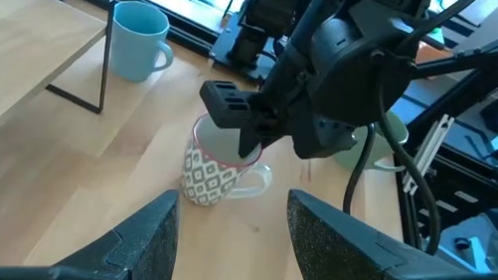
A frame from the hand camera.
How far does the TCP still need to travel forward to reach the level of the grey-patterned mug (cm)?
23 cm.
